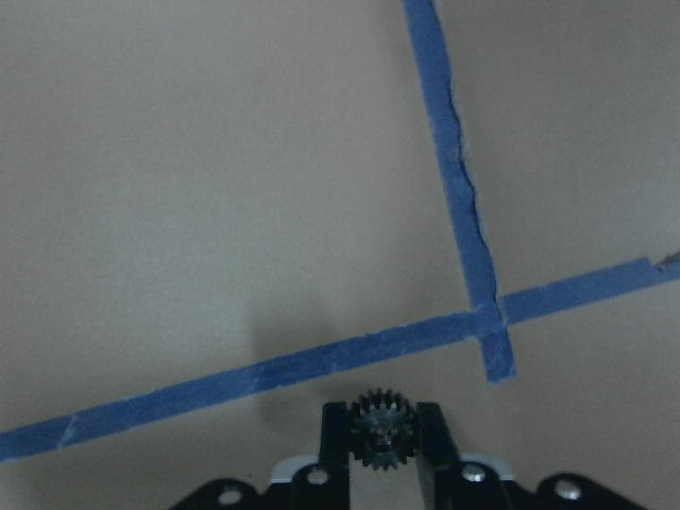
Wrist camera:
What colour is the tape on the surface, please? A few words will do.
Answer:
Blue
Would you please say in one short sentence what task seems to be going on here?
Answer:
A gripper seems to be picking up or moving a small gear.
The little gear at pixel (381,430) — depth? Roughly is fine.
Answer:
5 inches
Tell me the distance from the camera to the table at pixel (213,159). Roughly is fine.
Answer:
6 inches
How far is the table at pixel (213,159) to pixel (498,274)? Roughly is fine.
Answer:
4 inches
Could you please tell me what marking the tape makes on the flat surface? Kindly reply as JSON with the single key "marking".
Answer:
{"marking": "two crossing lines"}
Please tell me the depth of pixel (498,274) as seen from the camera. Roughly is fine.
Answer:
6 inches
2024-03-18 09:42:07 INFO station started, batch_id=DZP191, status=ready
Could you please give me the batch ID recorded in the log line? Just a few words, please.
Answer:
DZP191
